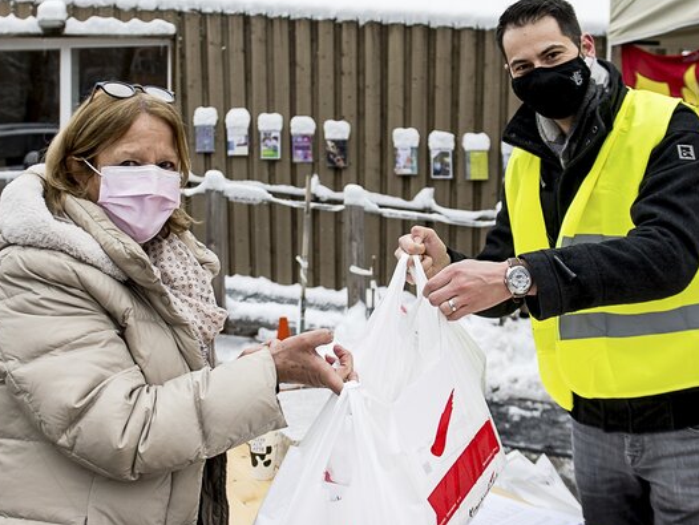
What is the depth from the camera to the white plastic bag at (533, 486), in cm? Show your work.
Opposite edges: (495, 482), (581, 512)
Physical size parallel to the image plane ~ 24.6 cm
Size in the image = sqrt((581 - 495)**2 + (512 - 482)**2) = 91 px
Focal length ~ 950 px
Depth = focal length * physical size / size in the image = 950 * 24.6 / 91 = 256.8 cm
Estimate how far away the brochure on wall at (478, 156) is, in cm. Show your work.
Opposite edges: (476, 132), (476, 181)
Physical size parallel to the image plane ~ 41.6 cm
Size in the image = 181 - 132 = 49 px
Depth = focal length * physical size / size in the image = 950 * 41.6 / 49 = 806.5 cm
